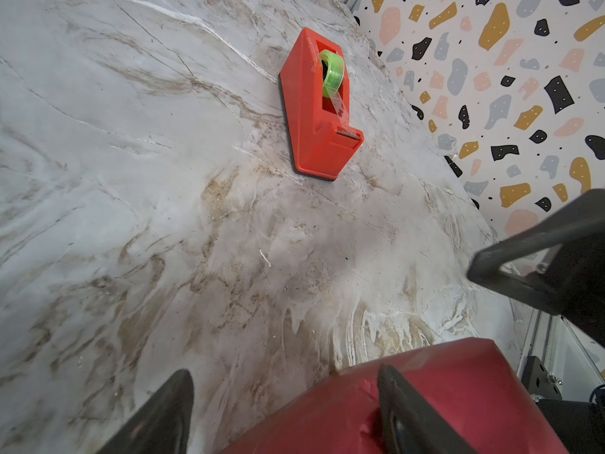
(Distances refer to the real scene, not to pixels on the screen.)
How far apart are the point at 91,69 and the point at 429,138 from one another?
0.559 meters

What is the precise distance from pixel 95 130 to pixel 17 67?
66mm

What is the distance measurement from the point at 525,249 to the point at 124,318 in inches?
9.06

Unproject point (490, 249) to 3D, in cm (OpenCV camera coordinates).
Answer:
(8.9, 1.1, 12.7)

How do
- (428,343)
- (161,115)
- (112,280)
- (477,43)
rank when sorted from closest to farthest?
(112,280), (161,115), (428,343), (477,43)

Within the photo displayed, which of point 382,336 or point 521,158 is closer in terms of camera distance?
point 382,336

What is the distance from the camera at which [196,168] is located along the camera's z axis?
0.761 ft

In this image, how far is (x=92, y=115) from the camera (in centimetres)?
20.0

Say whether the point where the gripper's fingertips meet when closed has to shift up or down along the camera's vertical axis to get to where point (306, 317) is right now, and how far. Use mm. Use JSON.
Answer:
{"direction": "down", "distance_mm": 24}

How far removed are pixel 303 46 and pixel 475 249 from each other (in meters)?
0.414

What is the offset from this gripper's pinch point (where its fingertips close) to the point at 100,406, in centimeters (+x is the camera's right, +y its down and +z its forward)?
(-11.1, 4.3, 4.5)

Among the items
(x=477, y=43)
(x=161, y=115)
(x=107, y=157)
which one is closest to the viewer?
(x=107, y=157)

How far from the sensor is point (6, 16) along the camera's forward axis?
195 mm

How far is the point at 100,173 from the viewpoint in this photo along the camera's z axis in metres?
0.186

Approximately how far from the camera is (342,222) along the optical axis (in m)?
0.308

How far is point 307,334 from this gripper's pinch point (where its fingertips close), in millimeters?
140

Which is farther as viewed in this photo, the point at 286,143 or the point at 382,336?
the point at 286,143

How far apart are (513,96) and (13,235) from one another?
0.726m

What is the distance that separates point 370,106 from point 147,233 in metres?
0.421

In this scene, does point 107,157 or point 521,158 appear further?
point 521,158

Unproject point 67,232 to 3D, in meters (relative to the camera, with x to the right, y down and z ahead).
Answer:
(-0.159, 0.003, 0.160)

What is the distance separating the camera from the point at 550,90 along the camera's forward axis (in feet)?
1.609

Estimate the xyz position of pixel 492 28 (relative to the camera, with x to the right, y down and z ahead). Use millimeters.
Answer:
(349, -344, 516)

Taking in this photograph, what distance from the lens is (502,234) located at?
58.6cm

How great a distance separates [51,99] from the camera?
0.618ft

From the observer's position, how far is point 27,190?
157 millimetres

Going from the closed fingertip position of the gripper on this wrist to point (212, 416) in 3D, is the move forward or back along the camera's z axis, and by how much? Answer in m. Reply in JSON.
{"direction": "forward", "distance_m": 0.072}
